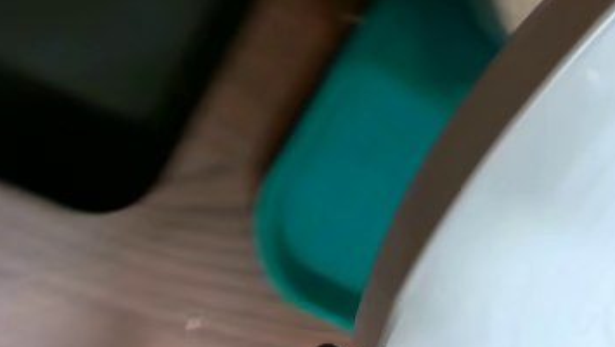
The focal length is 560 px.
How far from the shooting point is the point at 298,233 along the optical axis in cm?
25.0

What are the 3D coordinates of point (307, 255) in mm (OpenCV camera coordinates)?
(1, 37, 255)

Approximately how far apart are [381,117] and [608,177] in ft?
0.50

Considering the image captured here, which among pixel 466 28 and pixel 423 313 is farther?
pixel 466 28

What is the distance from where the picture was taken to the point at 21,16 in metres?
0.20

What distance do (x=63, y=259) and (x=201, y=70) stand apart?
0.311 feet

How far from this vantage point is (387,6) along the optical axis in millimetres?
229

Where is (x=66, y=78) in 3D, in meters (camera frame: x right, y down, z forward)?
(-0.088, -0.035, 0.214)

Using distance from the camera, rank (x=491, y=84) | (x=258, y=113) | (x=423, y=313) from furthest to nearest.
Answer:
(x=258, y=113) → (x=423, y=313) → (x=491, y=84)

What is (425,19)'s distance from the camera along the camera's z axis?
23.5cm

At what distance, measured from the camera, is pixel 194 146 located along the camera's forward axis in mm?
232

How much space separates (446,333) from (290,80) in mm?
149

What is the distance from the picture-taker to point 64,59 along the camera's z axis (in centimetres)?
21.2

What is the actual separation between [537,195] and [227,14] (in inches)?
6.26

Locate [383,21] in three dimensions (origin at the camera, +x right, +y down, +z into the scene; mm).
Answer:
(32, -63, 230)

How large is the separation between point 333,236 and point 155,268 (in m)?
0.08

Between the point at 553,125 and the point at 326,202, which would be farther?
the point at 326,202

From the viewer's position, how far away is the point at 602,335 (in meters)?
0.12

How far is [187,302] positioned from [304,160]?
0.08 m

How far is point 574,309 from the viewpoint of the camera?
0.360ft

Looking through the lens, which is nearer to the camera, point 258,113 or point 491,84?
point 491,84

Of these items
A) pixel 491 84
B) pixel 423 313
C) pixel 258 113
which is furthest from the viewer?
pixel 258 113

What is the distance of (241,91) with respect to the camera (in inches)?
9.05
